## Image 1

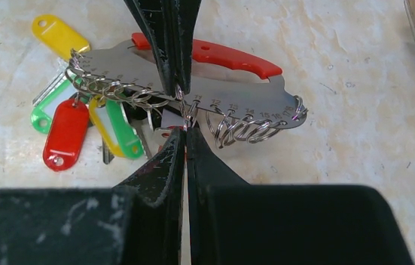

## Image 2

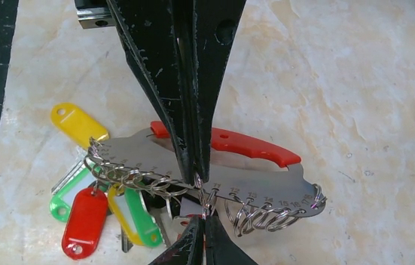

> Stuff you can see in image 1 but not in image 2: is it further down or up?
down
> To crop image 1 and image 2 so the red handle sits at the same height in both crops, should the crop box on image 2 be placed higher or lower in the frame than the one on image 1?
lower
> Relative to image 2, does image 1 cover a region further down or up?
down
